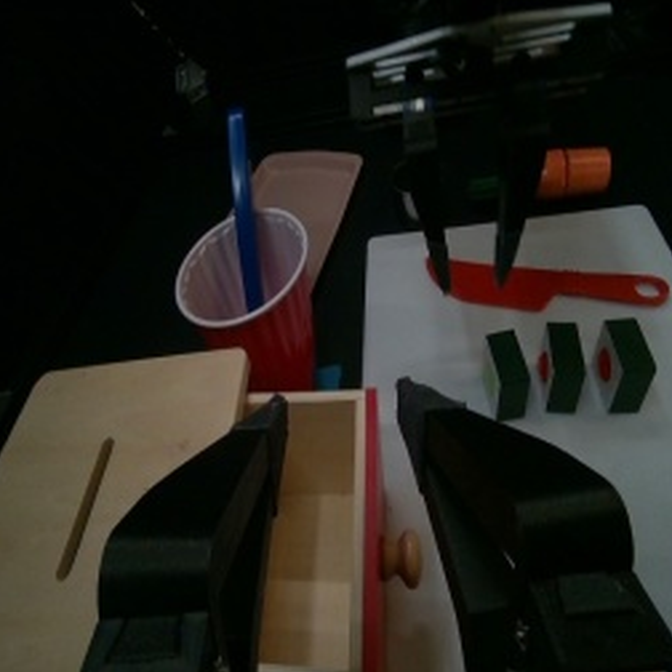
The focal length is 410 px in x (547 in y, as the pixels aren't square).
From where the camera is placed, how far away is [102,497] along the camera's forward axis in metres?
0.200

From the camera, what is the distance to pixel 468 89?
0.213m

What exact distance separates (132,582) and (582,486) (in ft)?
0.265

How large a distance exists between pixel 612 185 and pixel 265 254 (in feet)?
1.088

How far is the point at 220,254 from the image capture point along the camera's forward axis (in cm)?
31.1

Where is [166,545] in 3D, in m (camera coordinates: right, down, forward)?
(-0.029, 0.027, 0.070)

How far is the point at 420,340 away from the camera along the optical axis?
0.338 m

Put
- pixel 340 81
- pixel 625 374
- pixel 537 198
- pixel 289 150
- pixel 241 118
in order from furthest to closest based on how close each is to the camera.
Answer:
1. pixel 340 81
2. pixel 289 150
3. pixel 537 198
4. pixel 241 118
5. pixel 625 374

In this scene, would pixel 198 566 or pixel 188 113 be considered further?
pixel 188 113

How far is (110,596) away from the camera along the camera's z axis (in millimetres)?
68

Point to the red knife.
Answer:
(593,284)

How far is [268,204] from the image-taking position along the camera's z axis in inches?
19.52

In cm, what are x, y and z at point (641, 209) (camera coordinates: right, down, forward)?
(27.2, -8.5, 36.5)

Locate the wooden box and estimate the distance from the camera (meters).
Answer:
(126, 476), 0.204 meters

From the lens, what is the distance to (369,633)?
16.1 cm

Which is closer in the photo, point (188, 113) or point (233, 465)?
point (233, 465)

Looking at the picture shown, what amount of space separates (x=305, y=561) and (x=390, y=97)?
0.211 metres

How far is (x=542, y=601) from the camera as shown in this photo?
0.068 metres

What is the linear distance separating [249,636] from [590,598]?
73mm
